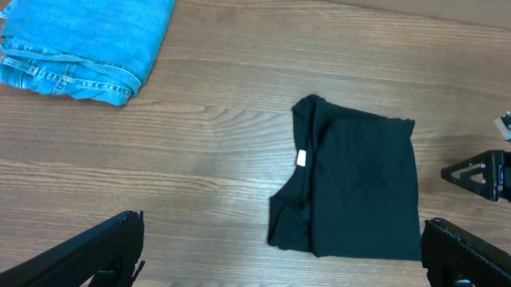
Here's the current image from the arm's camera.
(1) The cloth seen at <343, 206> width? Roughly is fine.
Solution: about 21 cm
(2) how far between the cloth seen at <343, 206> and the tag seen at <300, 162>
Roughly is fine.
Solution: about 10 cm
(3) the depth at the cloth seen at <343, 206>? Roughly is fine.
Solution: about 49 cm
